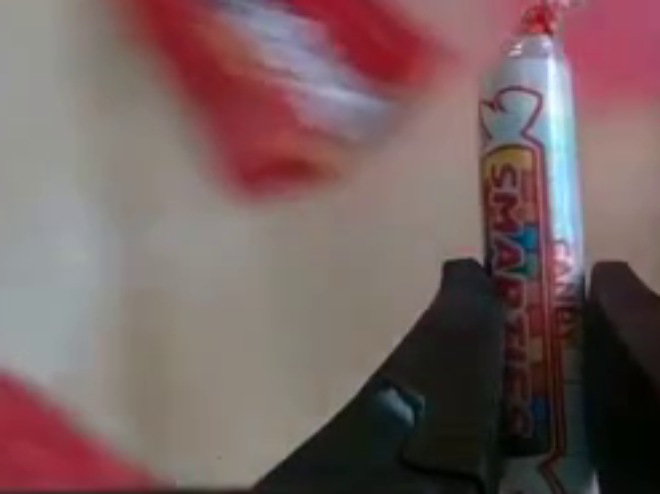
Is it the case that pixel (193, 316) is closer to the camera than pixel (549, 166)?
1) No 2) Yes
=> 1
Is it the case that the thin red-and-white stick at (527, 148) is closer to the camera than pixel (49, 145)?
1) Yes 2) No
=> 1
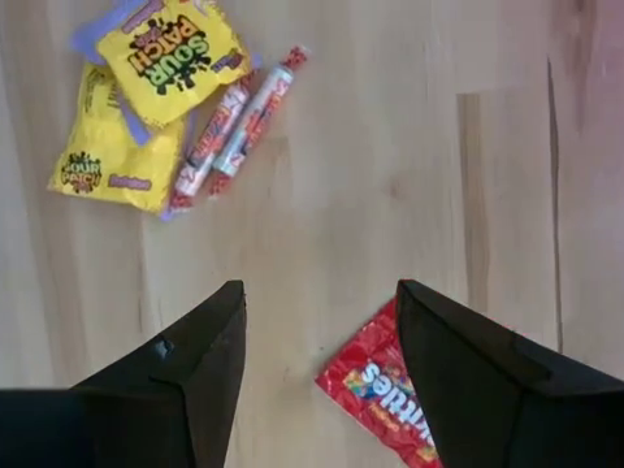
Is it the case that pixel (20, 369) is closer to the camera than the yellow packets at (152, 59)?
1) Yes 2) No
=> 2
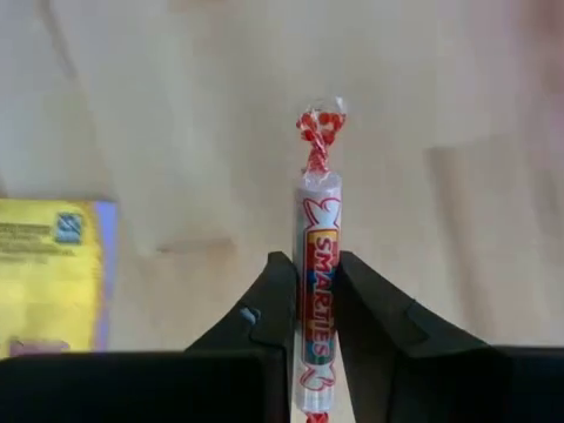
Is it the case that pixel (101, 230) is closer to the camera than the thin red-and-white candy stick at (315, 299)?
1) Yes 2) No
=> 2
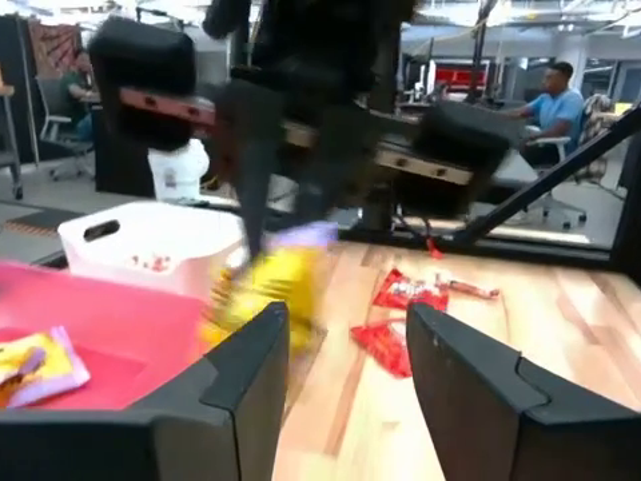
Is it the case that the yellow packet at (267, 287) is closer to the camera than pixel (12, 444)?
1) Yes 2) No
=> 2
